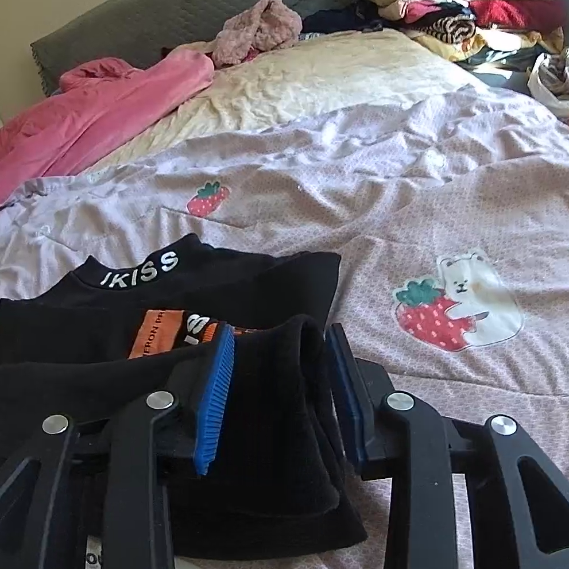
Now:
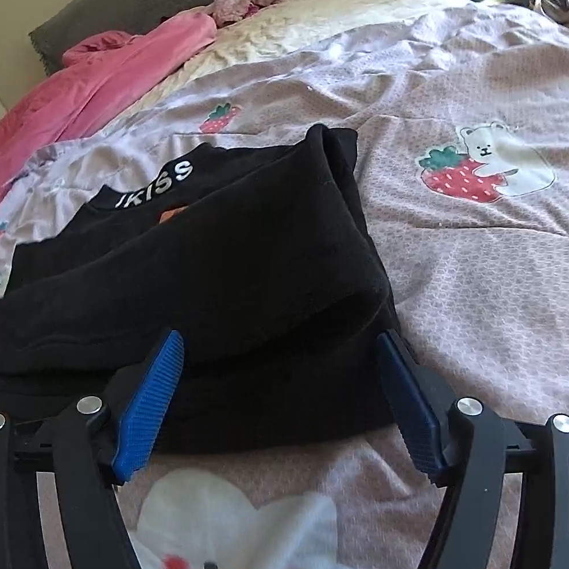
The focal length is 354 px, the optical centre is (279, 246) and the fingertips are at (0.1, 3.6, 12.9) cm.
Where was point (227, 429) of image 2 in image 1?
[206, 537]
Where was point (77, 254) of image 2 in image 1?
[60, 331]
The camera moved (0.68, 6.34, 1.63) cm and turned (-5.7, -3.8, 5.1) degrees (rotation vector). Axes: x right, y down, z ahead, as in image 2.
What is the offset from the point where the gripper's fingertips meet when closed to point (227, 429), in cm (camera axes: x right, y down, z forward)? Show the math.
Same point in image 1: (206, 537)
Lens distortion: too large to triangulate
Depth ≈ 13.7 cm
Right of the camera ≈ -2.3 cm
Down from the camera ≈ 7.9 cm
From the fingertips = (right, down, depth) - fingertips = (-2.3, 7.9, 13.7) - (0.1, 3.6, 12.9) = (-2.4, 4.3, 0.8) cm
Between the fingers? no
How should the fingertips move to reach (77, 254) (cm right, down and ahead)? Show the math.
Same point in image 1: (60, 331)
Lens distortion: too large to triangulate
Depth ≈ 29.4 cm
Right of the camera ≈ -19.1 cm
Down from the camera ≈ 0.7 cm
From the fingertips = (right, down, depth) - fingertips = (-19.1, 0.7, 29.4) - (0.1, 3.6, 12.9) = (-19.2, -2.9, 16.5) cm
Between the fingers? no
